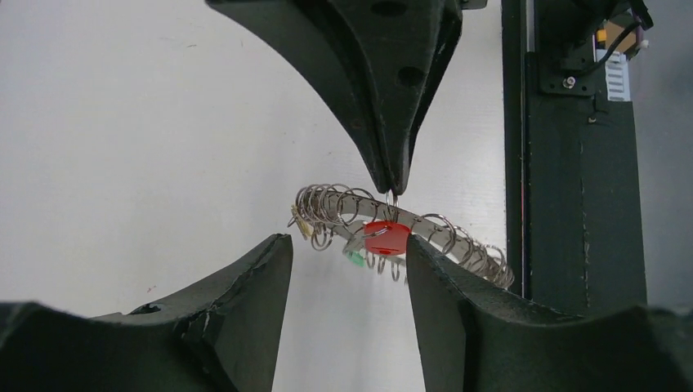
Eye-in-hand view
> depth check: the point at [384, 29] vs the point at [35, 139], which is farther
the point at [35, 139]
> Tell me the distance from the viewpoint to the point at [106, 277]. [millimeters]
417 mm
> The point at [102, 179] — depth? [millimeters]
443 mm
